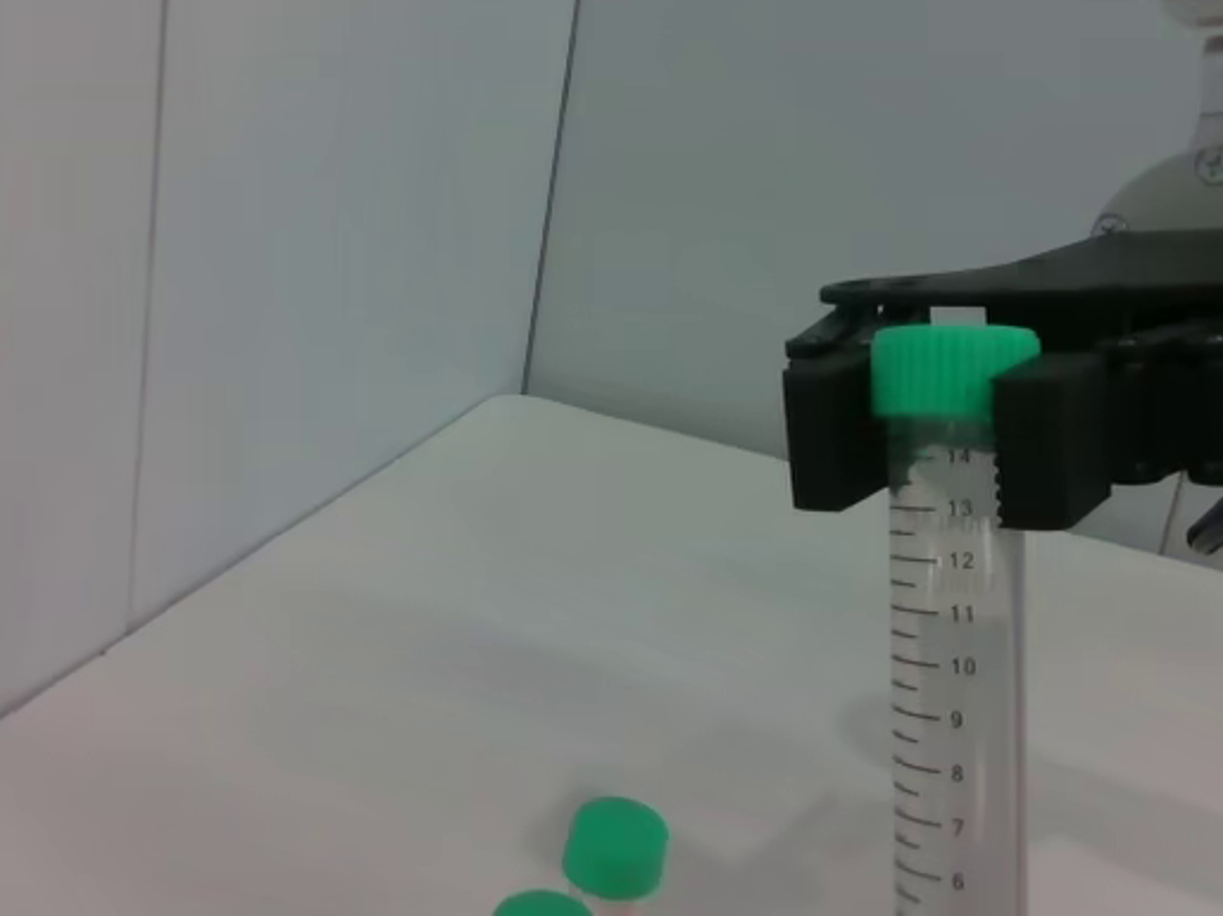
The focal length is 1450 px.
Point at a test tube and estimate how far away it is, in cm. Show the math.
Pixel: (615, 845)
Edge pixels: (565, 856), (665, 856)
Span in pixels = 665 − 565 = 100 px
True span ≈ 2.1 cm
Distance from the camera = focal length × true span ÷ span in pixels = 1450 × 2.1 ÷ 100 = 30.4 cm
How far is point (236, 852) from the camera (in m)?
0.444
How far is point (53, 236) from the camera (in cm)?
45.1
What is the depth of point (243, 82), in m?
0.523
